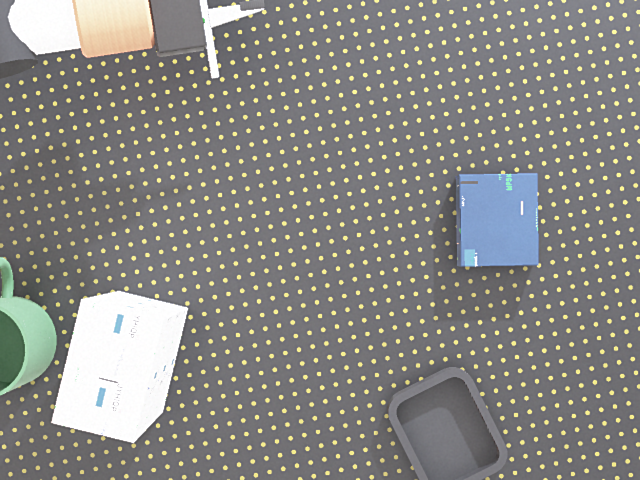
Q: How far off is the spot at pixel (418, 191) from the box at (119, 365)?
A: 33.7 cm
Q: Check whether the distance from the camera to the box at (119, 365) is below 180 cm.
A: Yes
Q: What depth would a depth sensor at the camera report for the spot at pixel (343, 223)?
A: 114.2 cm
